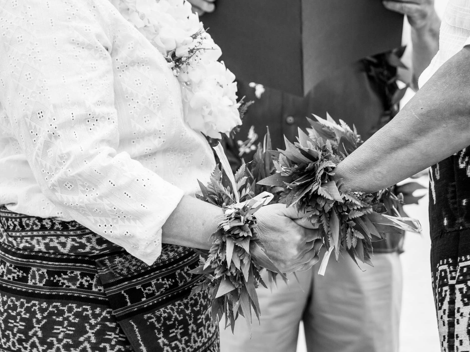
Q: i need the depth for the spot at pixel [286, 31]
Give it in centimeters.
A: Maybe 157.8 centimeters.
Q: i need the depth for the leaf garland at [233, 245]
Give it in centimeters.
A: Maybe 124.2 centimeters.
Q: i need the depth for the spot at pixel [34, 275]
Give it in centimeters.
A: Maybe 127.0 centimeters.
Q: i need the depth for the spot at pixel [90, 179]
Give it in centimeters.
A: Maybe 117.1 centimeters.
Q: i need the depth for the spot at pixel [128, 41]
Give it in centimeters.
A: Maybe 123.9 centimeters.
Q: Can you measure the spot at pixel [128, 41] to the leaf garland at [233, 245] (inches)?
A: Around 11.8 inches, point to point.
